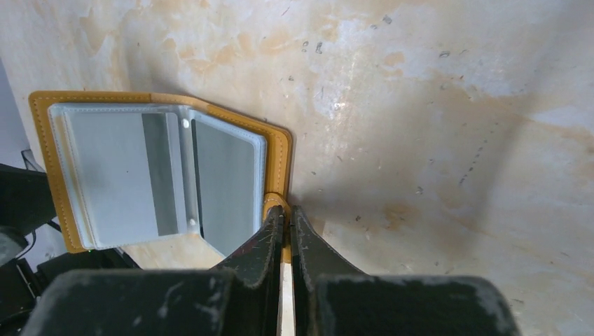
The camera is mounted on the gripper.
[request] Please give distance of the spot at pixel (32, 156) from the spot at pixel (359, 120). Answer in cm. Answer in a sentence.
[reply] Measured point to point, the spot at pixel (32, 156) and the spot at pixel (359, 120) are 64.9 cm apart.
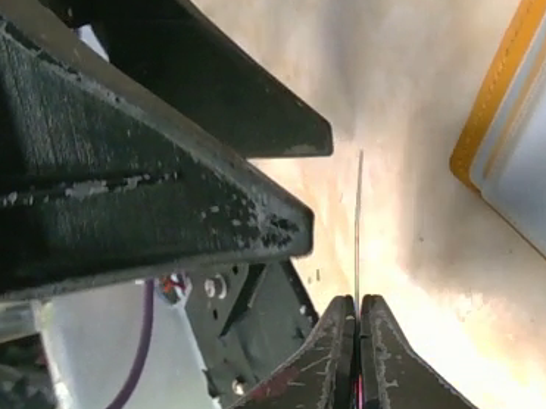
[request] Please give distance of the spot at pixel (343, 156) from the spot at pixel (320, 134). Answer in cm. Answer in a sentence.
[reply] Measured point to point, the spot at pixel (343, 156) and the spot at pixel (320, 134) are 1.9 cm apart.
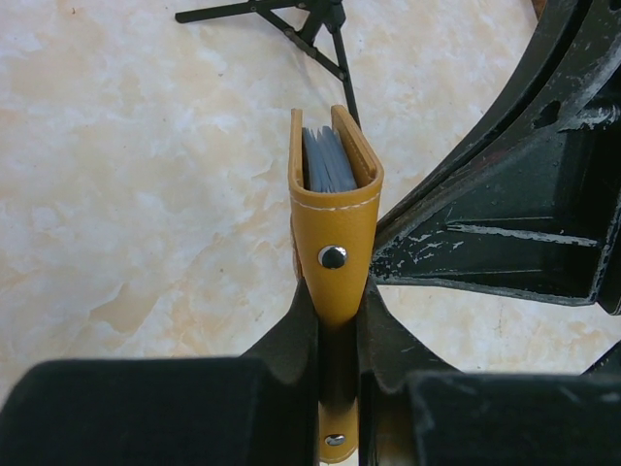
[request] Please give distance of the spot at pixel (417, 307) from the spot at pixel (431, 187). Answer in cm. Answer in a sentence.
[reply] Measured point to point, the spot at pixel (417, 307) and the spot at pixel (431, 187) are 25.0 cm apart.
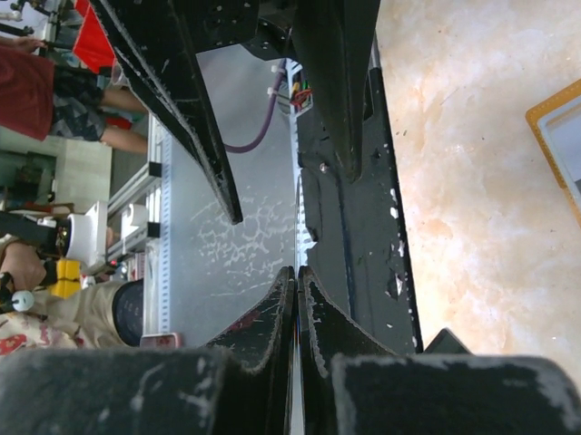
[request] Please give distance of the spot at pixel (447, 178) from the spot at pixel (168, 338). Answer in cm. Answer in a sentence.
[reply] Measured point to point, the spot at pixel (447, 178) and the spot at pixel (168, 338) are 51.9 cm apart.
